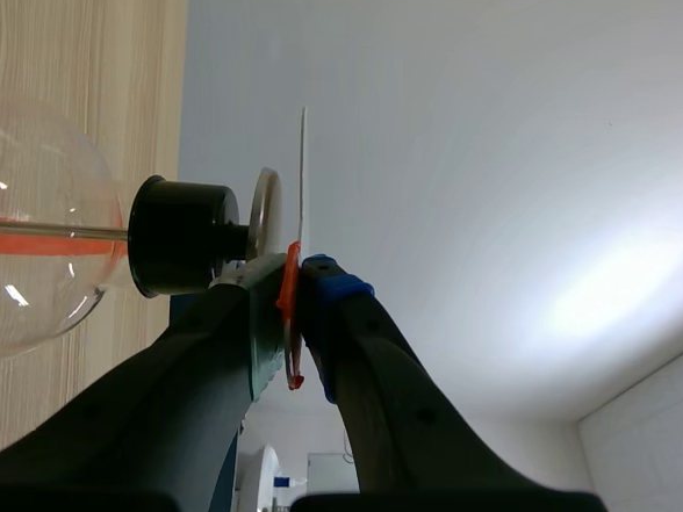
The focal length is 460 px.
farther one between the spot at 670,91 and the spot at 594,330	spot at 594,330
proximity winner the spot at 120,152 vs the spot at 628,178	spot at 120,152
the spot at 563,469 distance from lens (m)	2.610
the spot at 619,93 distance from viewpoint (m)	1.019
dist the spot at 619,93 to the spot at 224,257 (m)	1.163
viewer distance to the spot at 224,257 (m)	0.138
